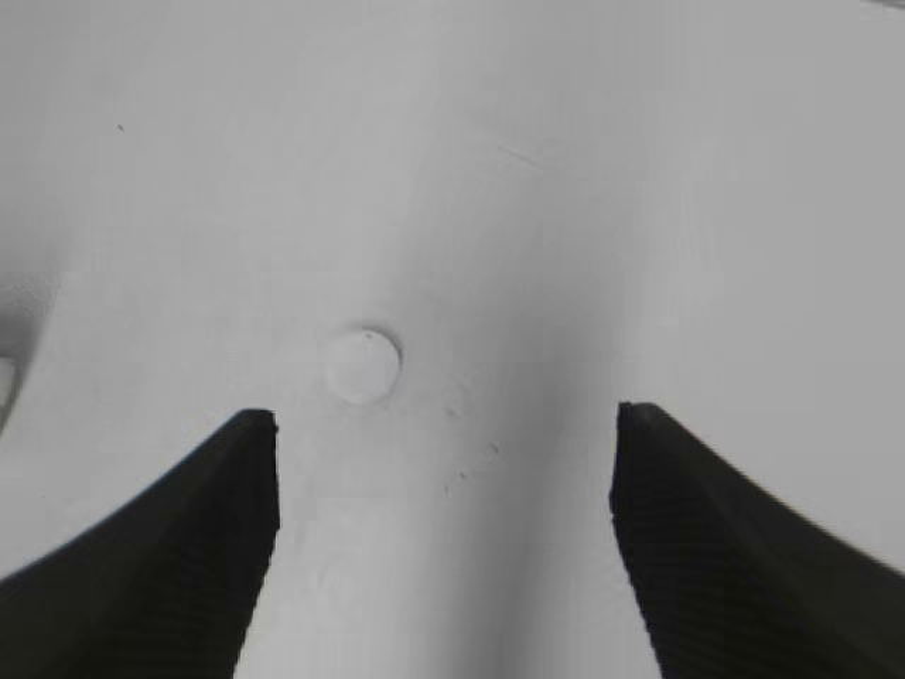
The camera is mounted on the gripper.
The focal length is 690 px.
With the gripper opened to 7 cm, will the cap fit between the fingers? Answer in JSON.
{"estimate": true}
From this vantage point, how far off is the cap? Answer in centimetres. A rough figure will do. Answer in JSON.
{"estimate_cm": 36}
